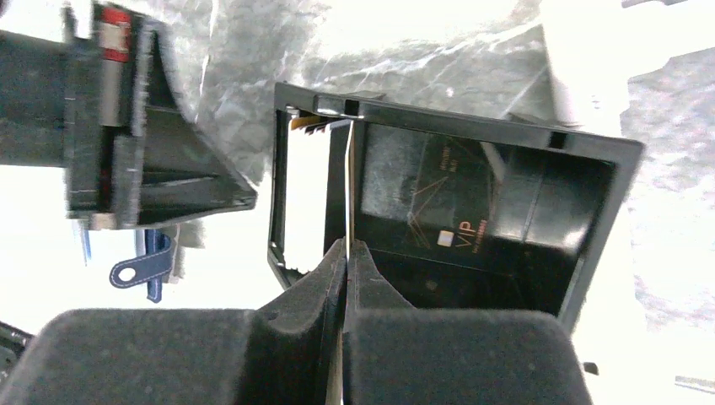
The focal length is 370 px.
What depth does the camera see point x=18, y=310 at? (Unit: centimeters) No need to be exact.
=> About 36 cm.
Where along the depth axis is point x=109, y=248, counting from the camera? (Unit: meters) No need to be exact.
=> About 0.29 m.
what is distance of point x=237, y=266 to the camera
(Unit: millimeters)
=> About 295 mm.
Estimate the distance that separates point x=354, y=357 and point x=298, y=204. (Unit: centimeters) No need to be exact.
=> About 18 cm.
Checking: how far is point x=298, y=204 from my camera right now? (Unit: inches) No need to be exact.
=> About 8 in.
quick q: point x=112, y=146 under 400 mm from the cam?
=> Yes.
